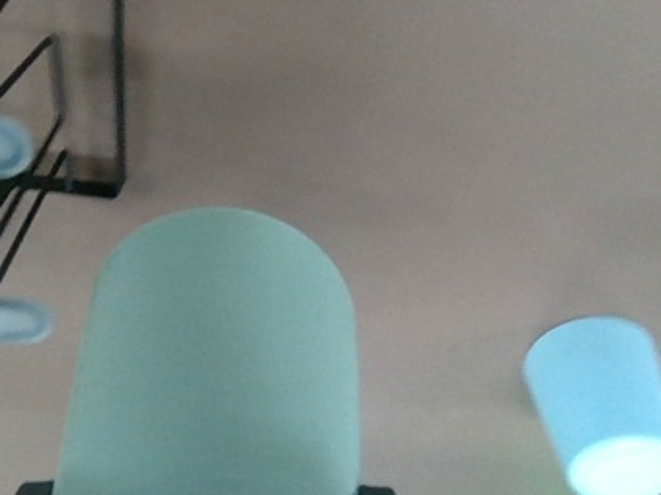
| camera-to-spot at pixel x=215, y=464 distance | 12.7 cm |
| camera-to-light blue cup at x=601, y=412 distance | 40.9 cm |
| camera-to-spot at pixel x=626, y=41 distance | 35.1 cm |
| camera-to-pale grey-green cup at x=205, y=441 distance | 13.0 cm |
